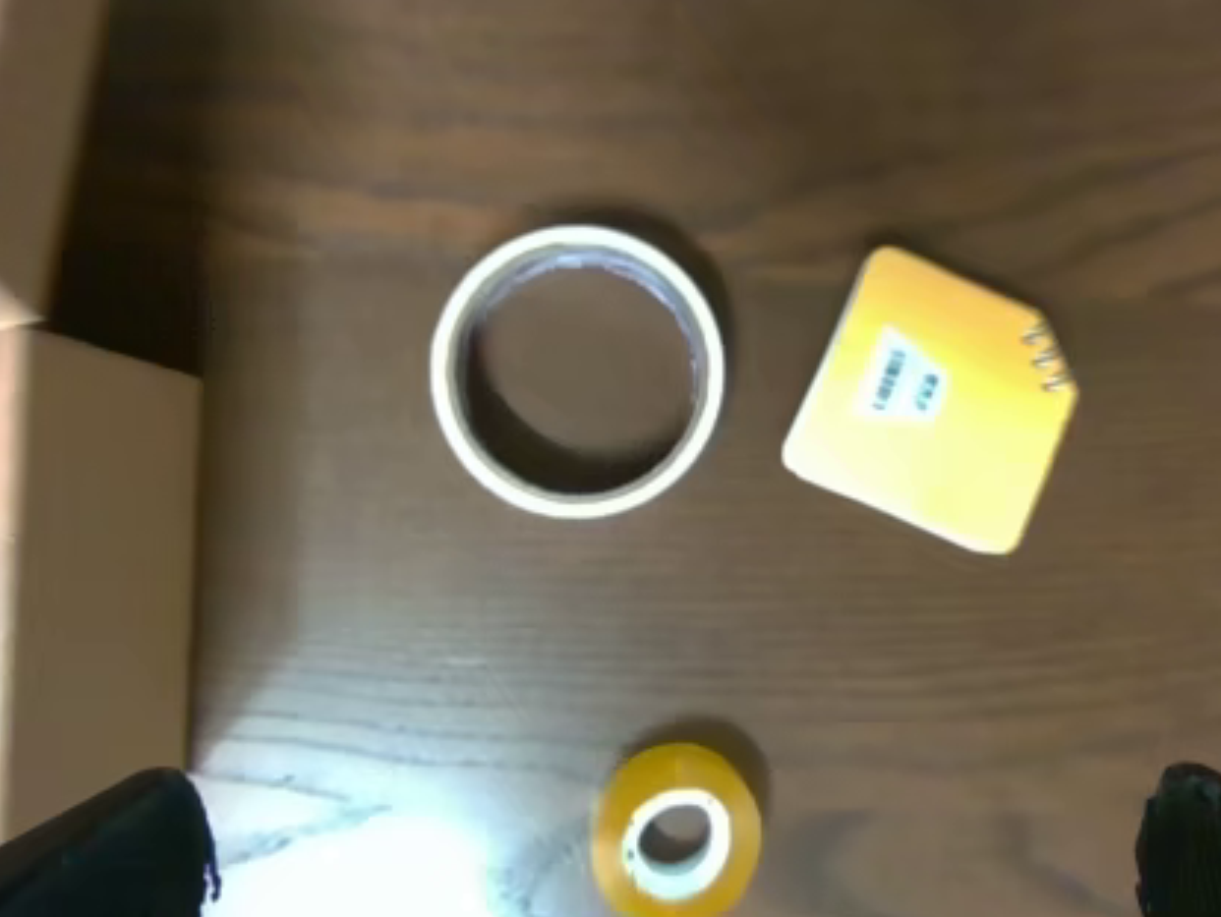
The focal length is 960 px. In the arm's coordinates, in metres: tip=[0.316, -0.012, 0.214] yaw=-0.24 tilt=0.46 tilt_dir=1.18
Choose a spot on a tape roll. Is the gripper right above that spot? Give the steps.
Tape roll: at (567, 246)
Where the gripper would land: (618, 614)
Offset right in the image ≈ -0.017 m
Offset up in the image ≈ 0.116 m
Image right, in the arm's axes = (cos(yaw), sin(yaw)) = (cos(-0.24), sin(-0.24)) = (0.971, -0.238)
Image up, in the arm's axes = (-sin(yaw), cos(yaw)) = (0.238, 0.971)
Move = offset right · image right + offset up · image up = -0.017 · (0.971, -0.238) + 0.116 · (0.238, 0.971) = (0.011, 0.117) m
New position = tip + move = (0.316, -0.012) + (0.011, 0.117) = (0.327, 0.105) m
Distance to move = √(0.011² + 0.117²) = 0.118 m
Lined up (within 0.02 m)? 0.118 ≥ 0.02, so no
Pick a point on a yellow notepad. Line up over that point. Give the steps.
Yellow notepad: at (942, 399)
Where the gripper would land: (618, 614)
Offset right in the image ≈ 0.104 m
Offset up in the image ≈ 0.072 m
Image right, in the arm's axes = (cos(yaw), sin(yaw)) = (cos(-0.24), sin(-0.24)) = (0.971, -0.238)
Image up, in the arm's axes = (-sin(yaw), cos(yaw)) = (0.238, 0.971)
Move = offset right · image right + offset up · image up = 0.104 · (0.971, -0.238) + 0.072 · (0.238, 0.971) = (0.118, 0.045) m
New position = tip + move = (0.316, -0.012) + (0.118, 0.045) = (0.434, 0.033) m
Distance to move = √(0.118² + 0.045²) = 0.126 m
Lined up before the move (within 0.02 m)? 0.126 ≥ 0.02, so no
